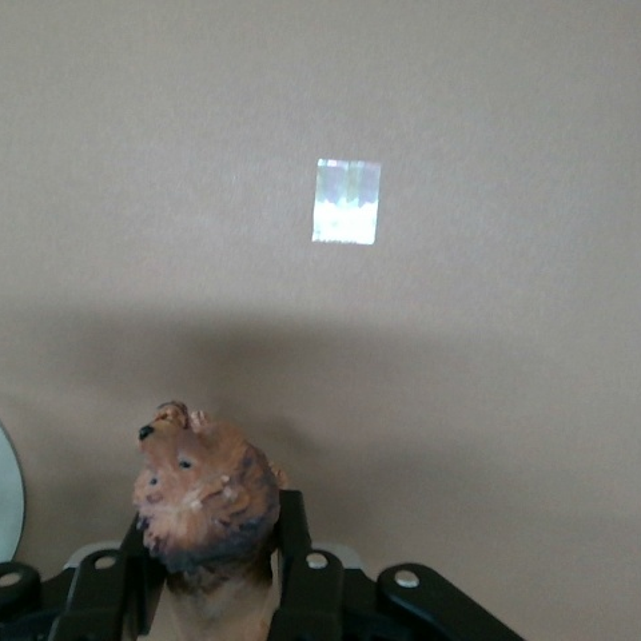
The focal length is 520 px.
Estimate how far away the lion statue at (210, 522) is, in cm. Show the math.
True size: about 3.1 cm
Edge pixels: (137, 518), (273, 526)
Apparent size = sqrt((273 - 137)^2 + (526 - 518)^2) = 136 px
Depth = focal length * true size / apparent size = 520 * 3.1 / 136 = 11.9 cm
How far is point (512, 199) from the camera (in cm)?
19.2
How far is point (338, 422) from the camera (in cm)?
20.3
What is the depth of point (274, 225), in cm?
19.5
